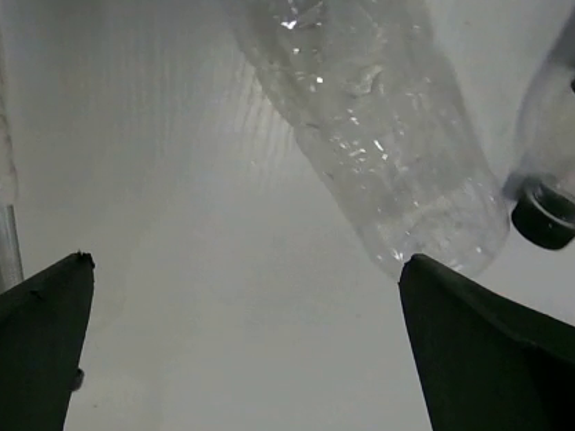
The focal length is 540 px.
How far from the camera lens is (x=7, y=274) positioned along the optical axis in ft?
0.878

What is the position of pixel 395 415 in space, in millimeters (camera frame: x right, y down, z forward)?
(72, 134, 376)

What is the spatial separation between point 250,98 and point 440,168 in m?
0.100

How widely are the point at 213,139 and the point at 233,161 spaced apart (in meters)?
0.015

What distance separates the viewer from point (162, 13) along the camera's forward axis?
0.214 meters

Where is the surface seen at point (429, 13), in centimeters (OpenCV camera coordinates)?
(5.9, -8.4, 22.5)

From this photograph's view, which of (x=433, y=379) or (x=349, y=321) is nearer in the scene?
(x=433, y=379)

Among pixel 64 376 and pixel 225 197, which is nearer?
pixel 64 376

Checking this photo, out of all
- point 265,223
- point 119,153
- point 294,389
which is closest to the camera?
point 119,153

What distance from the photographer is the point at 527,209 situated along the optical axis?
26.2cm

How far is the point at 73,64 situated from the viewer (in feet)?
0.730

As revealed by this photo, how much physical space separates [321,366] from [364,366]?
0.027m

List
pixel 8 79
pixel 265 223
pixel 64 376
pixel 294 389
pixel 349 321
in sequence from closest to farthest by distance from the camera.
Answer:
pixel 64 376 → pixel 8 79 → pixel 265 223 → pixel 349 321 → pixel 294 389

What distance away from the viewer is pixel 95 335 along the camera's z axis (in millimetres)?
312

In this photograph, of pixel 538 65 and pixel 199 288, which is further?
pixel 199 288

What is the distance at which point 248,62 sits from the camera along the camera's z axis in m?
0.229

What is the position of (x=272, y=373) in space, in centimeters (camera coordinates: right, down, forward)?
(-1.0, 9.8, 34.3)

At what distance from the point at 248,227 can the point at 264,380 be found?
11.9 cm

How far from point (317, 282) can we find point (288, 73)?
12.1 centimetres

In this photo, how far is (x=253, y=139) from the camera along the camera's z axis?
0.821 feet

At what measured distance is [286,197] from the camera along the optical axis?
0.885 feet

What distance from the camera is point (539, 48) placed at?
23.8cm

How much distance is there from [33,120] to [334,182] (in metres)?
0.143
